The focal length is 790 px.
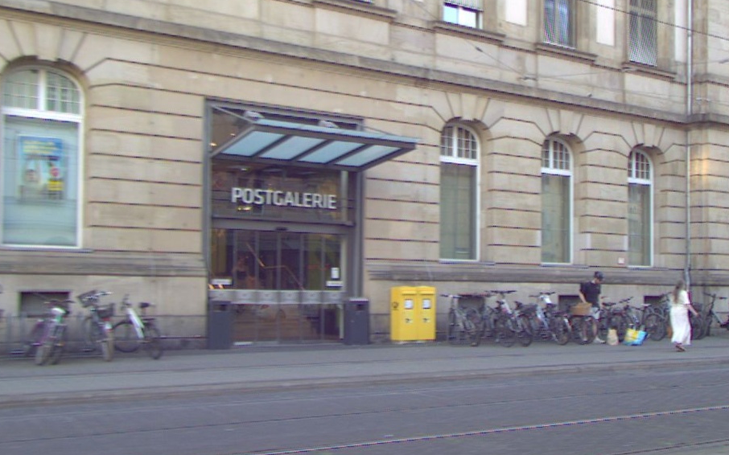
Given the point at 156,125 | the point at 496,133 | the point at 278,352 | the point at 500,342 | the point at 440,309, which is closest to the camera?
the point at 278,352

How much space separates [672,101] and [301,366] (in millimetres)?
17166

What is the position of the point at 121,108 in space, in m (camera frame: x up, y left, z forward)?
(2.28, 4.89, 16.06)

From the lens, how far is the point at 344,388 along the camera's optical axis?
417 inches

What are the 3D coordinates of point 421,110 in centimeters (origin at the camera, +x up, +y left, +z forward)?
(277, -141, 1979)

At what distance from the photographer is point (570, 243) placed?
892 inches

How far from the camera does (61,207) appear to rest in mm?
16046

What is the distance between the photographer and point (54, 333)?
13.4 metres

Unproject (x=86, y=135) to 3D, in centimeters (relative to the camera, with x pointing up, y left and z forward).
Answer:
(175, 552, 1584)

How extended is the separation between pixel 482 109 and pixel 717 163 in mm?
8759

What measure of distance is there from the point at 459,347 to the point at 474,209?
5.50m

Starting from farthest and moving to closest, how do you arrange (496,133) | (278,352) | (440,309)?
(496,133)
(440,309)
(278,352)

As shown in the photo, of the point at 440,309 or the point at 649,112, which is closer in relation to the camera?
the point at 440,309

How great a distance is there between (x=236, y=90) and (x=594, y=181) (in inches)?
428

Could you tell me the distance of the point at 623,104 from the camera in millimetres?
23148

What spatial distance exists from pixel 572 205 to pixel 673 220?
4093 millimetres

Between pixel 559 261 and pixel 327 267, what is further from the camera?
pixel 559 261

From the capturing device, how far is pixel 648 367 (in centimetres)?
1373

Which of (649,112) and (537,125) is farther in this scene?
(649,112)

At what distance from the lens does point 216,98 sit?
17.2 m

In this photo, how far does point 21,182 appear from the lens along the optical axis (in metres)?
15.5

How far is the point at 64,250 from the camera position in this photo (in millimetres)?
15341

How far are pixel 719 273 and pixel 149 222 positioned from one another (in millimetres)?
17265
